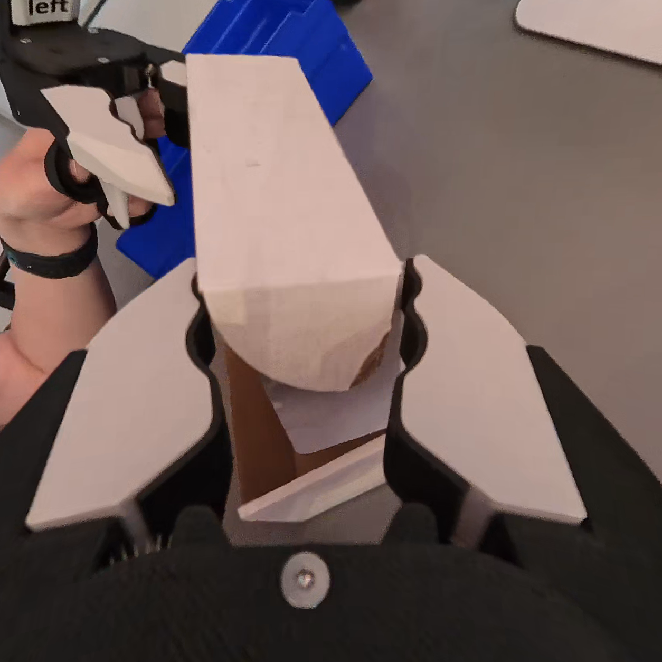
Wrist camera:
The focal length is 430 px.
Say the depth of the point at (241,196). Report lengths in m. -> 0.120 meters
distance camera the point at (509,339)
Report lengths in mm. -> 96 millimeters
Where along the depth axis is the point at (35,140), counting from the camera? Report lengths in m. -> 0.235 meters
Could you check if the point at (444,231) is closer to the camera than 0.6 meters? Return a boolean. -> True
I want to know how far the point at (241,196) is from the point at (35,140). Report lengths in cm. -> 20.5 centimeters
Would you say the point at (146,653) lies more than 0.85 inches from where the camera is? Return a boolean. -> True
